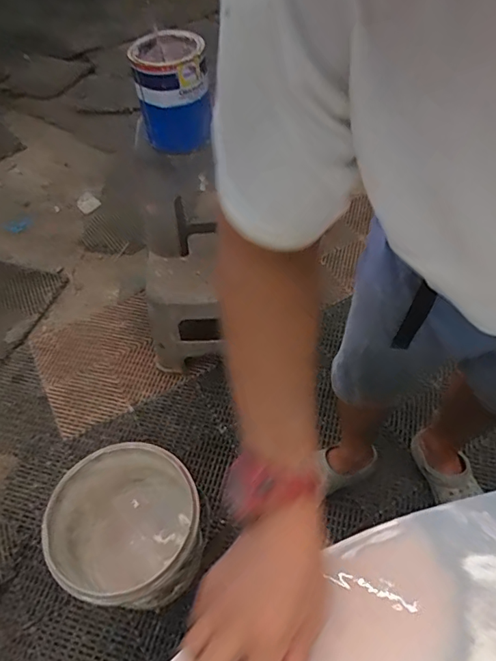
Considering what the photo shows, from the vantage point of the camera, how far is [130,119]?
254.3 centimetres

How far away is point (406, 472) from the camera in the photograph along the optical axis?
4.223 feet

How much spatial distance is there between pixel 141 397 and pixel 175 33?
942mm

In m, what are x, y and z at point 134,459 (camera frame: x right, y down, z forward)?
(-0.247, 0.281, 1.057)

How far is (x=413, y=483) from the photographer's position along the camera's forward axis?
4.160 ft

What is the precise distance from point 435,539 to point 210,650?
0.239 metres

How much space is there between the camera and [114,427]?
1398 mm

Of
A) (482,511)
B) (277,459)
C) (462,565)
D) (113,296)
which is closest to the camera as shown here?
(277,459)

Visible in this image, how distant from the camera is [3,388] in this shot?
4.846ft

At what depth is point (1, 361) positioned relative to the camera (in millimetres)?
1532

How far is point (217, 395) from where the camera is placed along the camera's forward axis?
1.442 m

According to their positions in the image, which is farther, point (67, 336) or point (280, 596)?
point (67, 336)

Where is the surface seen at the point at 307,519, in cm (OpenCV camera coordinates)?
(4.8, 15.3, 39.4)

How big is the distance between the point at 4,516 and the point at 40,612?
10.15 inches

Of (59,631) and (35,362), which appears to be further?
(35,362)

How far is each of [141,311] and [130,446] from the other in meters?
0.705

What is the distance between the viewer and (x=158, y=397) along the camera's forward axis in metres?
1.452

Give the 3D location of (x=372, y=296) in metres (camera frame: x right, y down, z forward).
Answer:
(0.182, -0.050, 0.711)

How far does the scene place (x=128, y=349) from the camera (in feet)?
5.130

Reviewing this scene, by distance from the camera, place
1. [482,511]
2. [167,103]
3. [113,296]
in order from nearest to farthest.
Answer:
[482,511]
[167,103]
[113,296]

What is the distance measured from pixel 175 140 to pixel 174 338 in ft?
1.677

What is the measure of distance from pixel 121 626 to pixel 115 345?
79.5cm

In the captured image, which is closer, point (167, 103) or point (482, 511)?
point (482, 511)
